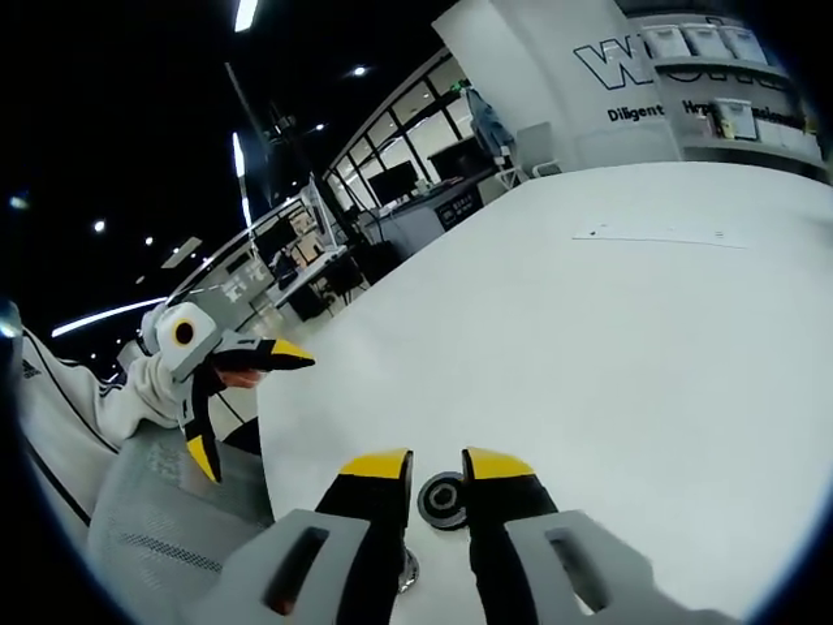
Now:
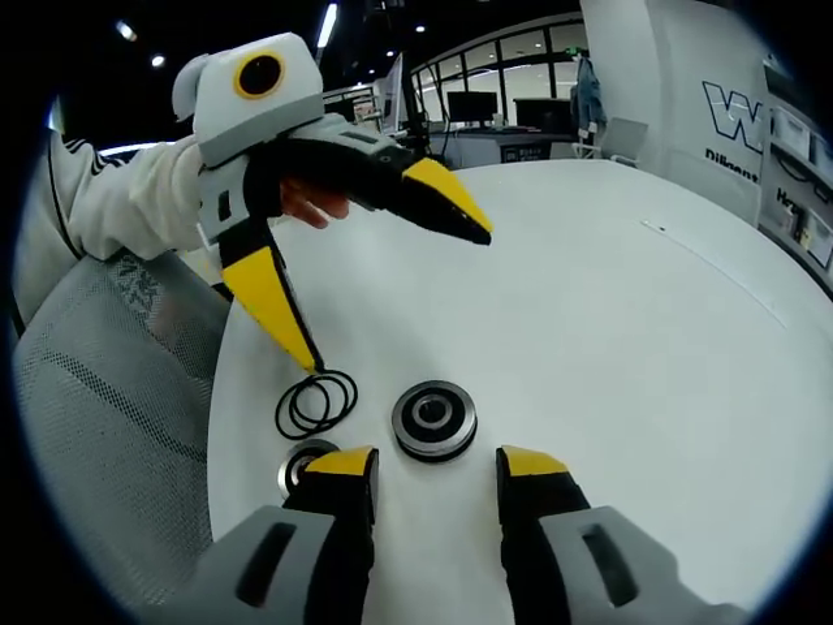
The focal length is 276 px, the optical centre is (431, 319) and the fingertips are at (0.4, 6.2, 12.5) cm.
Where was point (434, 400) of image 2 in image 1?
[442, 488]
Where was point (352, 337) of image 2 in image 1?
[357, 448]
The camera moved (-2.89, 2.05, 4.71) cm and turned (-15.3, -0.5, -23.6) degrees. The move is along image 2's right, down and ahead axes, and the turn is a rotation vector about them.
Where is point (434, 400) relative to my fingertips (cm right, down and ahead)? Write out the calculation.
Same point in image 1: (442, 488)
Lens distortion: too large to triangulate
Estimated depth ≈ 13.2 cm
Right of the camera = (x − centre x) × depth / focal length = (434 − 431) × 13.2 / 276 = 0.1 cm
Down from the camera = (y − centre y) × depth / focal length = (400 − 319) × 13.2 / 276 = 3.9 cm
Offset = (right, down, depth) − fingertips = (0.1, 3.9, 13.2) − (0.4, 6.2, 12.5) = (-0.3, -2.3, 0.7) cm
Between the fingers? no
